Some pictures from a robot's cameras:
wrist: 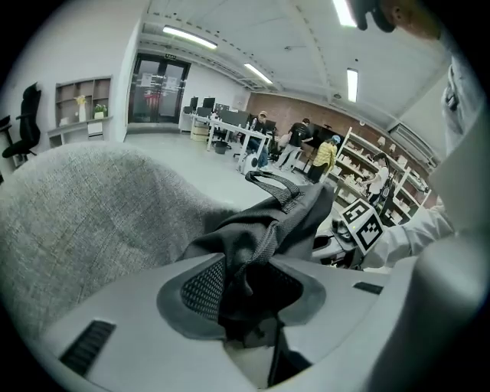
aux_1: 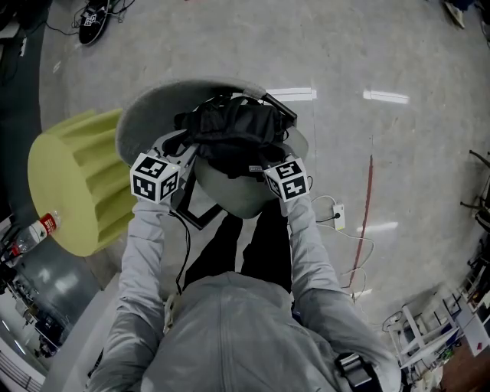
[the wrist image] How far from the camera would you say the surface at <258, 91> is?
4.00m from the camera.
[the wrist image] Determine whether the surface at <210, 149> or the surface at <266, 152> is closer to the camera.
Closer: the surface at <266, 152>
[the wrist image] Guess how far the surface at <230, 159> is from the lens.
Roughly 2.62m from the viewpoint.
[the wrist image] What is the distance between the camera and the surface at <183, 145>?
The depth is 2.58m.
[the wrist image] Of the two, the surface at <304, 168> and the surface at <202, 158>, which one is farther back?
The surface at <304, 168> lies farther out.
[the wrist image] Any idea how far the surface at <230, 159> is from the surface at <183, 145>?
1.28m
